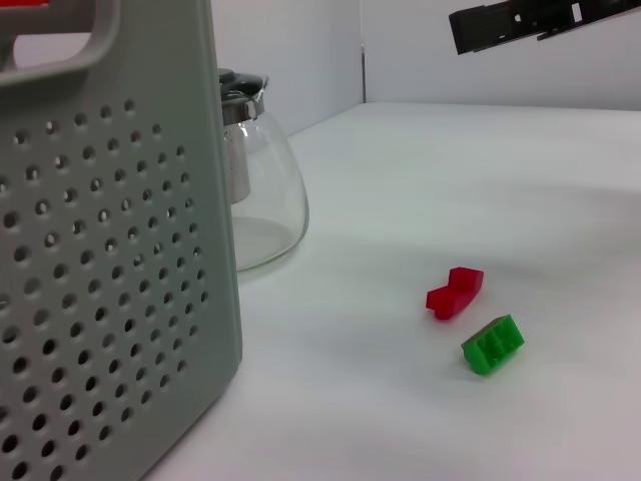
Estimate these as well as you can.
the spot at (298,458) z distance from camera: 0.25 m.
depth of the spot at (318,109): 0.79 m.
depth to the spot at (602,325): 0.32 m.
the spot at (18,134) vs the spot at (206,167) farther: The spot at (206,167).
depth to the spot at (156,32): 0.20 m.
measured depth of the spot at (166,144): 0.22 m.
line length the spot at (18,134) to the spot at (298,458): 0.16 m.
